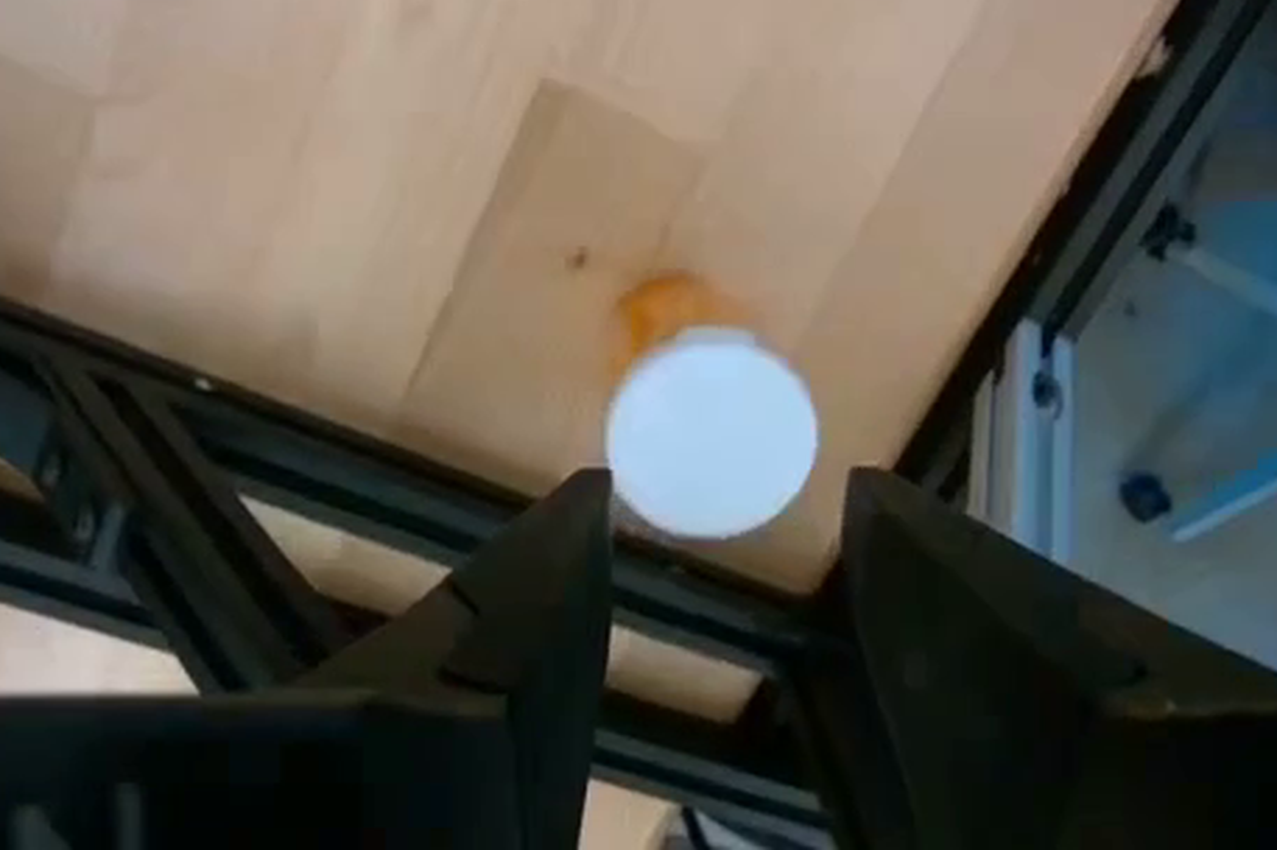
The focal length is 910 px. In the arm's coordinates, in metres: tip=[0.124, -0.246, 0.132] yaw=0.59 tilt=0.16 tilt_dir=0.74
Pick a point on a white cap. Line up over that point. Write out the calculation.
White cap: at (708, 415)
Where the gripper would land: (596, 257)
Error right in the image ~ 0.016 m
Error up in the image ~ -0.019 m
Image right, in the arm's axes = (cos(yaw), sin(yaw)) = (cos(0.59), sin(0.59)) = (0.831, 0.556)
Image up, in the arm's axes = (-sin(yaw), cos(yaw)) = (-0.556, 0.831)
Move = error right * image right + error up * image up = 0.016 * (0.831, 0.556) + (-0.019) * (-0.556, 0.831) = (0.024, -0.007) m
Goal = tip + move = (0.124, -0.246) + (0.024, -0.007) = (0.148, -0.253) m
Length of the move = sqrt(0.024**2 + (-0.007)**2) = 0.025 m
Lined up before moving (within 0.02 m)? 0.025 >= 0.02, so no
